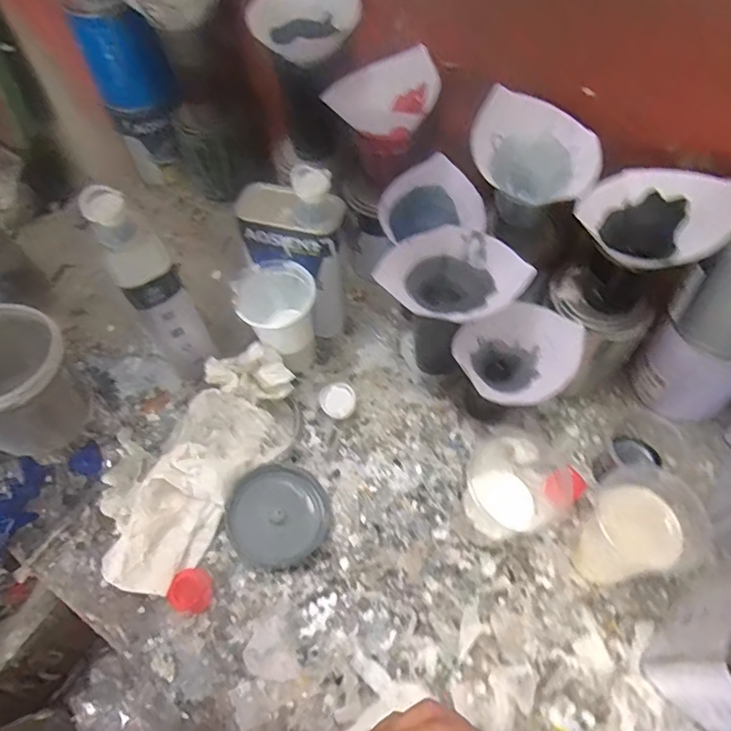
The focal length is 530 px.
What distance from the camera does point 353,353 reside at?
69.2cm

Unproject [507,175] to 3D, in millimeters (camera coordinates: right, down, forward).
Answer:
(148, -198, 558)

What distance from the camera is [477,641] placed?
49.9 cm

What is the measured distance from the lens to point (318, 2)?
58.0 cm

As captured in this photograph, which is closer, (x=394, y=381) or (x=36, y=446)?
(x=36, y=446)

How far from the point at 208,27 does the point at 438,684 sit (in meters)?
0.741

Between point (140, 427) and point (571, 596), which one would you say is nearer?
point (571, 596)

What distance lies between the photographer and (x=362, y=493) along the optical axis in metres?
0.576

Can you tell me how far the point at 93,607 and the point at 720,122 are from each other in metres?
0.748

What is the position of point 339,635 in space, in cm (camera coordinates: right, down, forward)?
(-2.5, 25.6, 50.8)

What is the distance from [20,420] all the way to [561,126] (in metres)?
0.549

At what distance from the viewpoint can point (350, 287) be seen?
706 millimetres

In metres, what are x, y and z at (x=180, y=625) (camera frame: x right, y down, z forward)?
(-0.179, 0.252, 0.518)

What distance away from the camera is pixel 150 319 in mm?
562

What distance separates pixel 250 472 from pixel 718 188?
19.98 inches

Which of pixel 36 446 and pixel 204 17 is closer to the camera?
pixel 36 446

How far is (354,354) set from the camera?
69.2 centimetres

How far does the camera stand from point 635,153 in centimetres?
51.7

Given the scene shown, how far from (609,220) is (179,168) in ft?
2.098

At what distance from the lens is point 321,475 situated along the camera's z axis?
592mm

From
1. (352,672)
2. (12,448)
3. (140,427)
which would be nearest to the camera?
(12,448)

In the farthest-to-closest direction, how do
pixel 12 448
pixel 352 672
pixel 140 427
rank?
pixel 140 427 → pixel 352 672 → pixel 12 448

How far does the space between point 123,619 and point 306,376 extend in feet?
1.053
